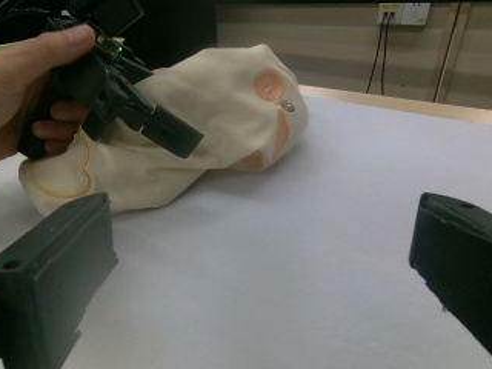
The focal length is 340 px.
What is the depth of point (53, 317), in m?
0.064
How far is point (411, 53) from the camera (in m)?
1.313
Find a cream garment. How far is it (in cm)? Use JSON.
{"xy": [226, 89], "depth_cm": 25.6}
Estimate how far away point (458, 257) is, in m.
0.076
